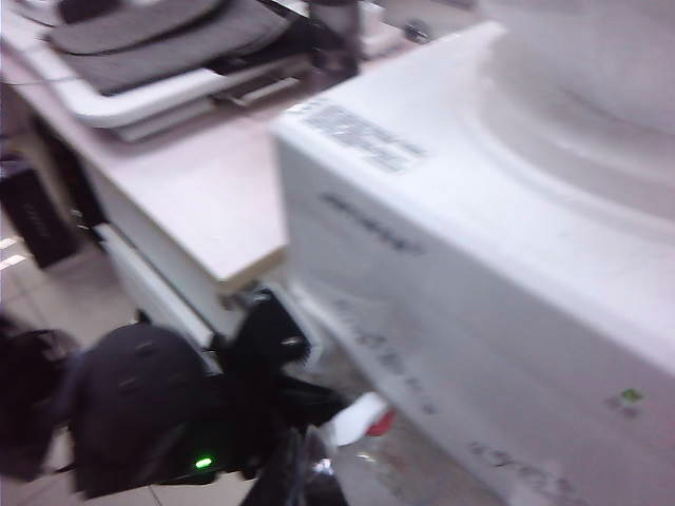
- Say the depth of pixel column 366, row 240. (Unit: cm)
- The camera is 23.6 cm from pixel column 366, row 240.
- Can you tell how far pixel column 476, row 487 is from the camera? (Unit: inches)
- The camera is 11.0 in from pixel column 476, row 487.
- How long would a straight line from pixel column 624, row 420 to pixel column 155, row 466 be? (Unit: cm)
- That's roughly 23.9 cm.
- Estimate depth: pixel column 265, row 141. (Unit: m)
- Estimated at 0.621 m.
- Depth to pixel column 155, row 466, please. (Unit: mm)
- That's 274 mm.
